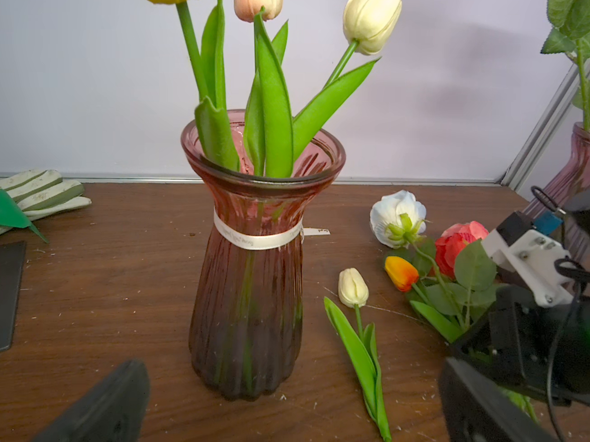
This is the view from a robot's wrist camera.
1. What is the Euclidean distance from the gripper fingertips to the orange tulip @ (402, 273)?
About 33.7 cm
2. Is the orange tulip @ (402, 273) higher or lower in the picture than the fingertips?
Higher
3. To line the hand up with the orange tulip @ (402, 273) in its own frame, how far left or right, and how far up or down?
Right by 14.6 cm, down by 17.8 cm
